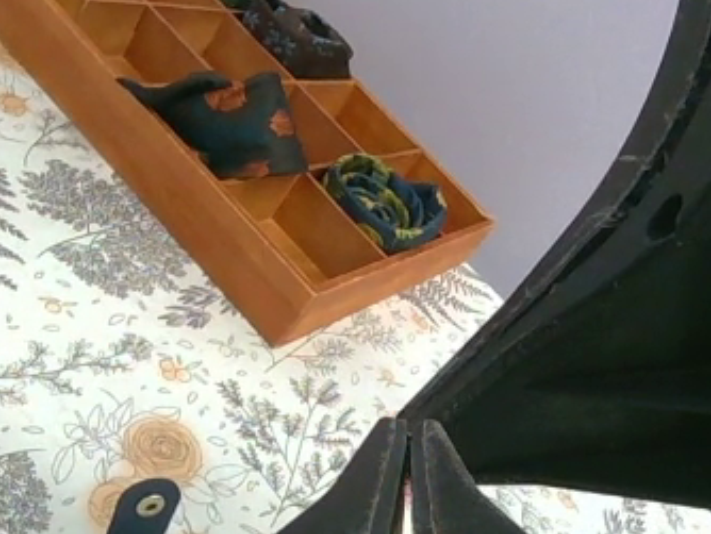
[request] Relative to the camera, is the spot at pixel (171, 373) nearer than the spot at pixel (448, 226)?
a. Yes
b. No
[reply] a
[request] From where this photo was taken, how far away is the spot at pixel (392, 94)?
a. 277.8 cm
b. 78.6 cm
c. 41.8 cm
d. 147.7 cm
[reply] b
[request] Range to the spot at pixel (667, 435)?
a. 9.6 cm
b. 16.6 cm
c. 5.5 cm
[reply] b
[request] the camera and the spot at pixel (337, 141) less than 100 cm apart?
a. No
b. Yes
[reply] b
